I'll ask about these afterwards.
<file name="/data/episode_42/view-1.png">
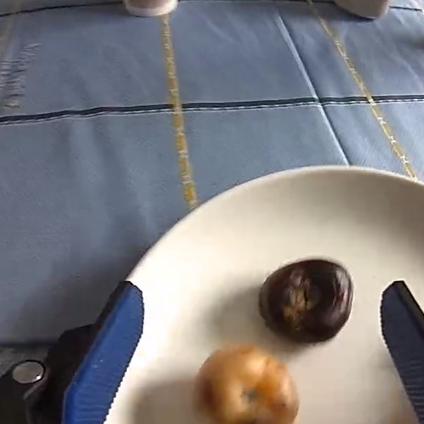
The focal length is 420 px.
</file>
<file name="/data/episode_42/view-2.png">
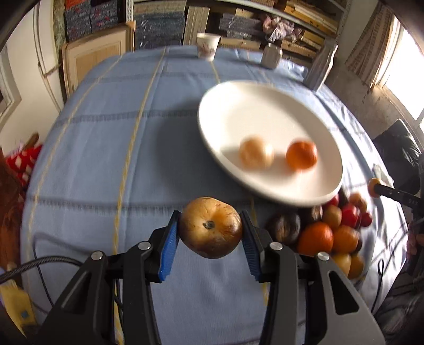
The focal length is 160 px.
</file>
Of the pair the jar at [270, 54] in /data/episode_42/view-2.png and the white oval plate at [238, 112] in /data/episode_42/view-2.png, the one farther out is the jar.
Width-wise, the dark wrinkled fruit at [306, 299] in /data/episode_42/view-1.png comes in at 1.8 inches.
